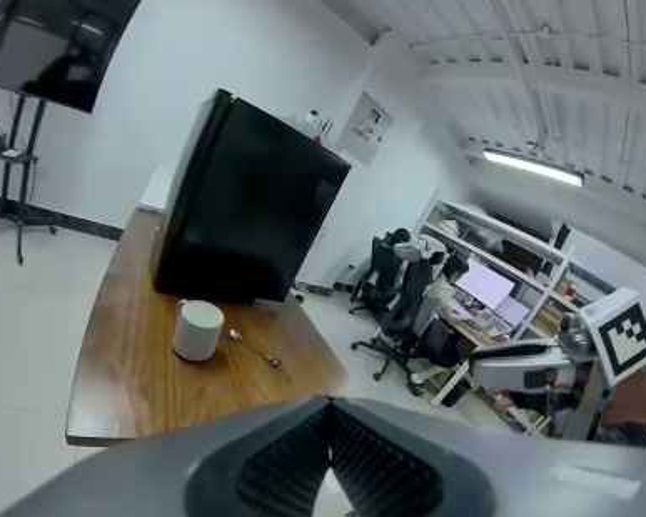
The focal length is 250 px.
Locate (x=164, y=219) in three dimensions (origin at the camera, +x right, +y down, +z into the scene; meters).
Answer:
(-0.412, -0.106, 0.594)

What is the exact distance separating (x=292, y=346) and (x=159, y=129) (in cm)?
192.1

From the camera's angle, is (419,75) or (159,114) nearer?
(159,114)

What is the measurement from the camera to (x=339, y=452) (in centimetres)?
9.1

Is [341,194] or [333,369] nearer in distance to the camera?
[333,369]

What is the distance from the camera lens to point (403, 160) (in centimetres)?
275.8

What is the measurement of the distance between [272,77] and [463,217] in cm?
318.1

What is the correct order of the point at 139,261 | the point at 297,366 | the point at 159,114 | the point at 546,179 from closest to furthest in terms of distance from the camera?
1. the point at 297,366
2. the point at 139,261
3. the point at 159,114
4. the point at 546,179

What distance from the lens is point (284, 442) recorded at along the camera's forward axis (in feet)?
0.24

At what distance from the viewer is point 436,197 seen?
3.36 metres

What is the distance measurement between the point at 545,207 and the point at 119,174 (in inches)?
192.91

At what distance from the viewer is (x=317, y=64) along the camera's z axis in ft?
6.23

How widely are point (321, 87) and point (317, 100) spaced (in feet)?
0.41

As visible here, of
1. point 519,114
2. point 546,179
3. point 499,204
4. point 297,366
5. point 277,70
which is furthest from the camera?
point 499,204

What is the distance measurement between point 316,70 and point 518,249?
13.729ft

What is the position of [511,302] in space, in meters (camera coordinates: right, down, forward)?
(1.816, 0.406, 2.068)

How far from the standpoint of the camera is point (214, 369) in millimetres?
438

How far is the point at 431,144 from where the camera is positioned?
9.497 feet

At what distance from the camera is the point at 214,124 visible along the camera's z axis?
465 mm

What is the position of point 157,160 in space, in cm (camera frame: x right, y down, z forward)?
(-126.1, -76.3, 168.5)

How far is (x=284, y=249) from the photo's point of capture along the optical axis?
686mm

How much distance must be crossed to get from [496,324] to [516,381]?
81.32 inches

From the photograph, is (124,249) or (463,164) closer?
(124,249)
